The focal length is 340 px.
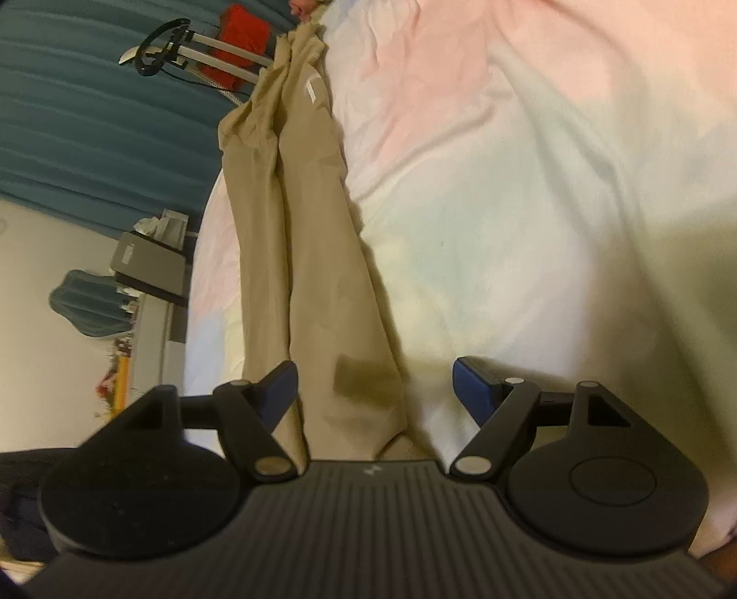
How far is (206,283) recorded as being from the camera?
55.3 centimetres

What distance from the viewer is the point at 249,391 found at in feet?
0.300

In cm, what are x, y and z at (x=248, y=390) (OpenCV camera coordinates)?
(-3.7, 3.1, 9.2)

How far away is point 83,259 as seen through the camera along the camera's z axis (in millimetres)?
1411

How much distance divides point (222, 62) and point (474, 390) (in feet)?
3.758

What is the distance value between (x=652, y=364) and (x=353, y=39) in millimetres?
416

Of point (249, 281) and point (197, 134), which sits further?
point (197, 134)

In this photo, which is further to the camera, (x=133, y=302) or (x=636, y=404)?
(x=133, y=302)

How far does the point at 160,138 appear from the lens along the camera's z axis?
4.427 ft

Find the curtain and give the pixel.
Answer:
[92, 115]

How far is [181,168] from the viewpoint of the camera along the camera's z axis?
1511 mm

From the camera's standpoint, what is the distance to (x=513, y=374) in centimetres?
12.9

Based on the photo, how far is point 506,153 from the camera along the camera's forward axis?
0.147m

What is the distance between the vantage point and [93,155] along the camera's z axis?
4.073ft

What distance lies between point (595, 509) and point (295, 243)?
26.3 cm

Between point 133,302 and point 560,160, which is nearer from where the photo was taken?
point 560,160

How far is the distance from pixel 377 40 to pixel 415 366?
0.319 meters

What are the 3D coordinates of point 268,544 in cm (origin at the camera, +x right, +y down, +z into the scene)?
(-1.6, 3.9, 3.9)
